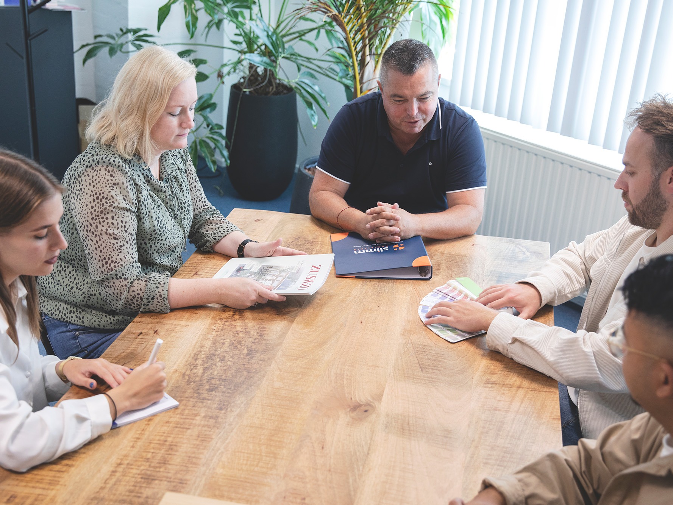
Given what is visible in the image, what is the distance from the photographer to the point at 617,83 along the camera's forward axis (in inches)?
104

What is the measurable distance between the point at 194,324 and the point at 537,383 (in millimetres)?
779

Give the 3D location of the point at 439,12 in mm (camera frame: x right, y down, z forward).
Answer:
(518, -1206, 3097)

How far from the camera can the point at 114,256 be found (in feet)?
4.91

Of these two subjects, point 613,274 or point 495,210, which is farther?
point 495,210

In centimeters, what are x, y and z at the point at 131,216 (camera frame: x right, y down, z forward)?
(-51, -9, 153)

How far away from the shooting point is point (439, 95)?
3.49m

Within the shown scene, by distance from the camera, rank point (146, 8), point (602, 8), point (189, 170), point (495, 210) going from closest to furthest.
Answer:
point (189, 170), point (602, 8), point (495, 210), point (146, 8)

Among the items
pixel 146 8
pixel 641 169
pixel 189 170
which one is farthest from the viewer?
pixel 146 8

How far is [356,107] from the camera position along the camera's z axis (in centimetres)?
226

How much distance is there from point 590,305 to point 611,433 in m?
0.65

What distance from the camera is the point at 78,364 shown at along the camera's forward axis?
4.18 feet

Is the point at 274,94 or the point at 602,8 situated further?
the point at 274,94

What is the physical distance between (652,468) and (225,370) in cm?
79

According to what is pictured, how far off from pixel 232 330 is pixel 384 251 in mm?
579

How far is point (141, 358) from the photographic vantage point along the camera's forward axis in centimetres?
131

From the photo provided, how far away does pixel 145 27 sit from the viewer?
389 cm

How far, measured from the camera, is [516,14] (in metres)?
2.93

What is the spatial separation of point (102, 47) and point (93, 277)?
2700 millimetres

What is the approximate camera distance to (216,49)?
14.0 feet

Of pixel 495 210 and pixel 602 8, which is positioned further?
pixel 495 210

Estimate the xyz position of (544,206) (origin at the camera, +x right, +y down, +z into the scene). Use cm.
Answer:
(100, -22, 297)

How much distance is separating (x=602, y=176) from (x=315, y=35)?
2.20 meters
